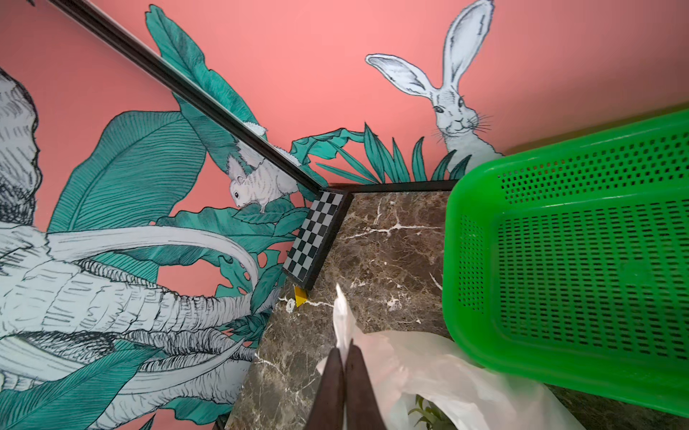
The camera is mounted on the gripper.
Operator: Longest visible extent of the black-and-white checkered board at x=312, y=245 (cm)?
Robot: About 26.4cm.
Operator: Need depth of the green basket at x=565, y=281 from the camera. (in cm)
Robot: About 32.6cm.
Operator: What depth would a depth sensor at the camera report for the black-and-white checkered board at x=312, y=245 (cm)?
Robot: About 69.4cm.
